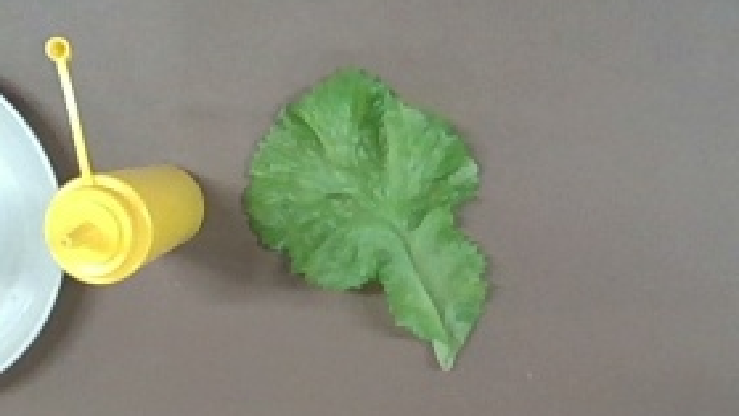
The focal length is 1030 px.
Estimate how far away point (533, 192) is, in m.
0.57
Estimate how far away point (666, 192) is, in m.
0.57
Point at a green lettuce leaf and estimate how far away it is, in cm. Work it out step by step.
Pixel: (364, 176)
Endpoints: (268, 131), (486, 271)
Size in pixels = √((486 − 268)² + (271 − 131)²) = 259 px
Actual size ≈ 14.3 cm
Distance = focal length × actual size / size in pixels = 1030 × 14.3 / 259 = 56.9 cm
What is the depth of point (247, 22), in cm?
56.3
